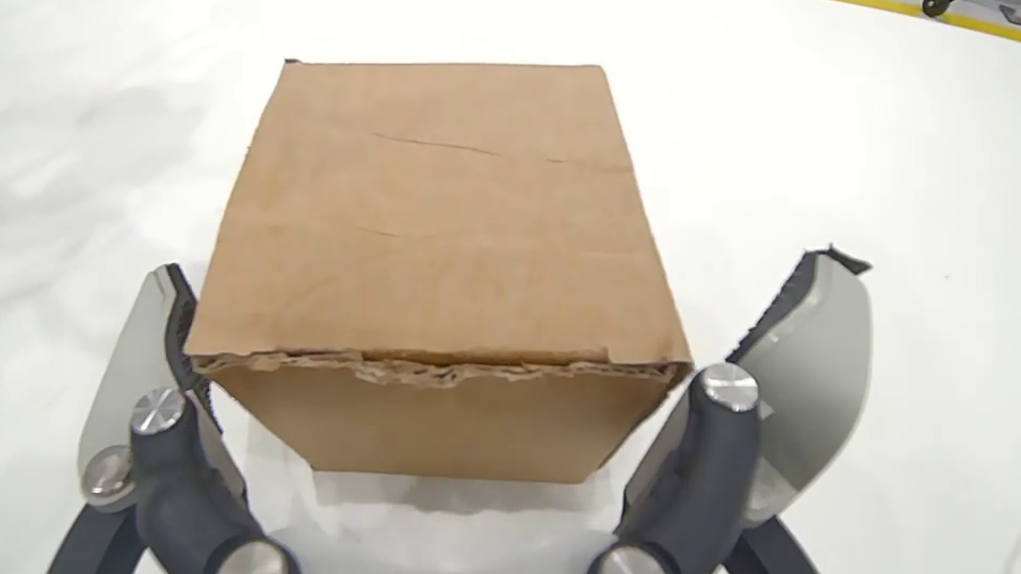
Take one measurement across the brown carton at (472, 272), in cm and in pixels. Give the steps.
True size ≈ 7.9 cm
Edge pixels: (210, 268), (664, 275)
Size in the image = √((664 - 210)² + (275 - 268)²) = 454 px
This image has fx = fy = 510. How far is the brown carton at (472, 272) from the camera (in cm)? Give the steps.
Distance = focal length · true size / size in the image = 510 · 7.9 / 454 = 8.9 cm
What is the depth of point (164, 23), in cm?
29.6
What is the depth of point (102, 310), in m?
0.184
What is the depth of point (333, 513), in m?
0.143
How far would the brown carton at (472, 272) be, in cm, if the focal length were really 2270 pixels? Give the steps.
Distance = focal length · true size / size in the image = 2270 · 7.9 / 454 = 39.5 cm
